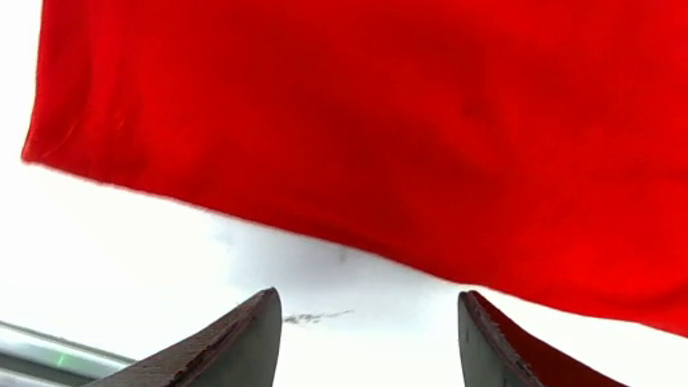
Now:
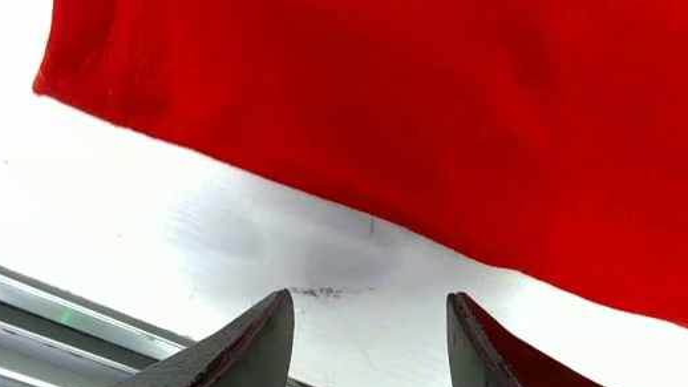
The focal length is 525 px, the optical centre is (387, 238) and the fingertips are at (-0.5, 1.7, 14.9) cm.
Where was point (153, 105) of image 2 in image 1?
[132, 161]
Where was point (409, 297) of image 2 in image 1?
[384, 317]
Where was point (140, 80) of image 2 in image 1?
[119, 140]
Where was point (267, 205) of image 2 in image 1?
[243, 245]
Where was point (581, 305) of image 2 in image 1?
[546, 312]
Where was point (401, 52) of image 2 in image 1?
[354, 96]
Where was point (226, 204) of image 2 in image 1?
[205, 248]
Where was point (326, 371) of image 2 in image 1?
out of view
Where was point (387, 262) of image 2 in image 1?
[360, 287]
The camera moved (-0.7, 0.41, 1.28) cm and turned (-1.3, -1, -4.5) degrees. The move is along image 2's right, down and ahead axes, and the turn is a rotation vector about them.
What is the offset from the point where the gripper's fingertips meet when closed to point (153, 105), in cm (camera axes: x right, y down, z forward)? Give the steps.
Same point in image 1: (132, 161)
Lens distortion: small
With the camera's turn undone = (132, 161) rotated by (1.3, 1, 4.5) degrees = (149, 130)
Disparity in y = 130 - 105 = 25 px
Pixels from centre = 130 - 238 = -108 px
Depth = (focal length × move down - pixels from centre × move ahead) / disparity = (525 × 0.41 - (-108) × 1.28) / 25 = (215.25 - (-138.24)) / 25 = 353.49 / 25 = 14.1 cm
Right of the camera = (x - centre x) × depth / focal length = (153 - 387) × 14.1 / 525 = -6.3 cm
Down from the camera = (y - centre y) × depth / focal length = (105 - 238) × 14.1 / 525 = -3.6 cm
From the fingertips = (right, down, depth) - fingertips = (-6.3, -3.6, 14.1) - (-0.5, 1.7, 14.9) = (-5.8, -5.3, -0.8) cm
Between the fingers? no
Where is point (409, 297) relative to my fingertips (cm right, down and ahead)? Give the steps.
Same point in image 1: (384, 317)
Lens distortion: small
With the camera's turn undone = (384, 317) rotated by (1.3, 1, 4.5) degrees = (387, 305)
Disparity in x = 387 - 409 = -22 px
Pixels from centre = 387 - 387 = 0 px
Depth = (focal length × move right - pixels from centre × move ahead) / disparity = (525 × (-0.7) - 0 × 1.28) / (-22) = (-367.5 - 0) / (-22) = -367.5 / (-22) = 16.7 cm
Right of the camera = (x - centre x) × depth / focal length = (409 - 387) × 16.7 / 525 = 0.7 cm
Down from the camera = (y - centre y) × depth / focal length = (297 - 238) × 16.7 / 525 = 1.9 cm
From the fingertips = (right, down, depth) - fingertips = (0.7, 1.9, 16.7) - (-0.5, 1.7, 14.9) = (1.2, 0.2, 1.8) cm
Between the fingers? maybe
